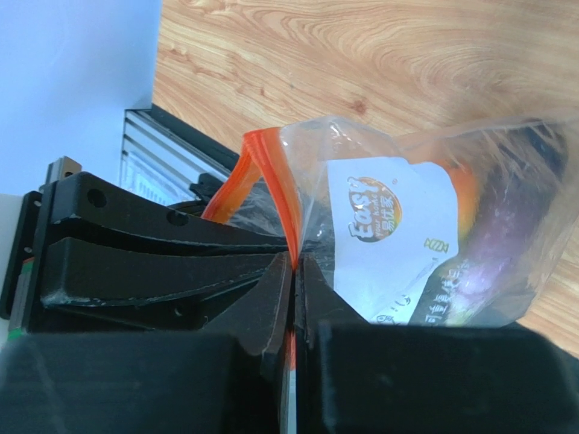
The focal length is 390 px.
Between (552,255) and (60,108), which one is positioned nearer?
(552,255)

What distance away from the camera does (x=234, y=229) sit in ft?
0.566

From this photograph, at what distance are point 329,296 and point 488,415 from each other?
0.225ft

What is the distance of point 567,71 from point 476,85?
62 mm

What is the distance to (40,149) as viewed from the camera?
58.1 centimetres

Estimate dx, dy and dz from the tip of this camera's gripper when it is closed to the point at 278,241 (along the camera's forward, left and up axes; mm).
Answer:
(28, 5, 5)

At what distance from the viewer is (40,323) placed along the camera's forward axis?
0.396 ft

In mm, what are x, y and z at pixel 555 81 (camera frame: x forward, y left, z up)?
(282, -197, 101)

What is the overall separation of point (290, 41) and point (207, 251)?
32.7 centimetres

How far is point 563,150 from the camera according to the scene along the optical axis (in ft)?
0.919

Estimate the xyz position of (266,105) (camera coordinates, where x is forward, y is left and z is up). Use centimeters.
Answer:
(46.0, 2.6, 13.2)

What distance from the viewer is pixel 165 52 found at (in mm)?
554

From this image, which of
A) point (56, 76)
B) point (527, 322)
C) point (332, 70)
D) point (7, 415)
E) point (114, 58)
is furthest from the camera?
point (114, 58)

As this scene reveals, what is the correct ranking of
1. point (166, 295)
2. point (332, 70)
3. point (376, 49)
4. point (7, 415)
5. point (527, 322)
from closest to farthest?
point (7, 415), point (166, 295), point (527, 322), point (376, 49), point (332, 70)

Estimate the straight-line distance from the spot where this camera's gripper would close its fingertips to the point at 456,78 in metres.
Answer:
0.261

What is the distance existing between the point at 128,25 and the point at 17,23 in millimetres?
142

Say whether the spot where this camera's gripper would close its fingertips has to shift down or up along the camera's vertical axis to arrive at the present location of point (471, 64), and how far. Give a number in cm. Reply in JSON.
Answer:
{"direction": "up", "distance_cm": 14.2}

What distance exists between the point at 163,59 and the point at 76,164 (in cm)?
45.8

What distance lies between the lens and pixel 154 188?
0.647m

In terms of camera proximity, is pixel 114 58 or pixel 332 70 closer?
pixel 332 70

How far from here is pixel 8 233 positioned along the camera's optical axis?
0.139 metres

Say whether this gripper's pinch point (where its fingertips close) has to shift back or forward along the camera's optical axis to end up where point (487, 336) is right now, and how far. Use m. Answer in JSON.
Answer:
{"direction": "back", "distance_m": 0.116}

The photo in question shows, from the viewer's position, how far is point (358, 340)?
0.033 meters

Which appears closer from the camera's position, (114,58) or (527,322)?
(527,322)

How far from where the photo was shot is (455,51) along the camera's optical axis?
32.0 cm

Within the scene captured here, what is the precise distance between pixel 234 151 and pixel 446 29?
288 millimetres

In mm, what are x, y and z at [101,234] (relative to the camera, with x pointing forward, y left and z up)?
(142, 68, -6)
